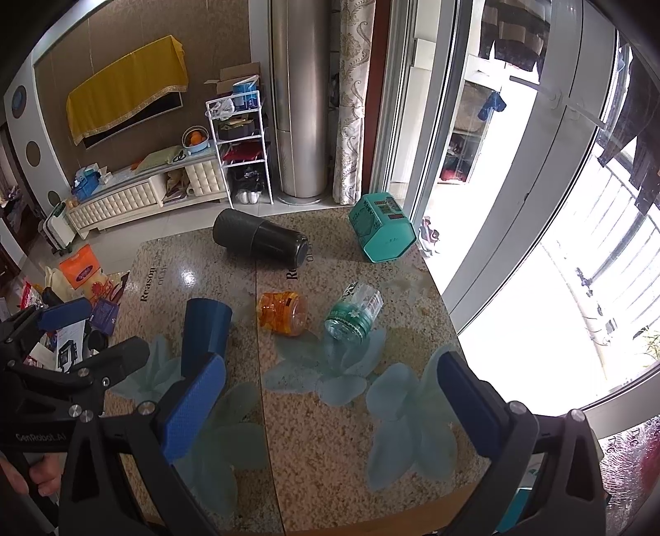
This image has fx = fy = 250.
<question>Which is more close to camera, pixel column 470, row 186 or pixel column 232, row 256?</question>
<answer>Pixel column 232, row 256</answer>
<question>What's the camera depth reading for pixel column 388, row 340?</question>
<answer>15.3 in</answer>
<question>Pixel column 416, row 319 — depth?</question>
<answer>16.2 in</answer>
<question>Estimate how far from the lens pixel column 163, row 132 is.</question>
<answer>55.7 in</answer>
<question>So how far away from us is pixel column 183, row 310 in this picture?</question>
<answer>16.0 in</answer>
<question>How far away does pixel column 344, row 333 sit from the point where this was shot?</question>
<answer>14.2 in</answer>
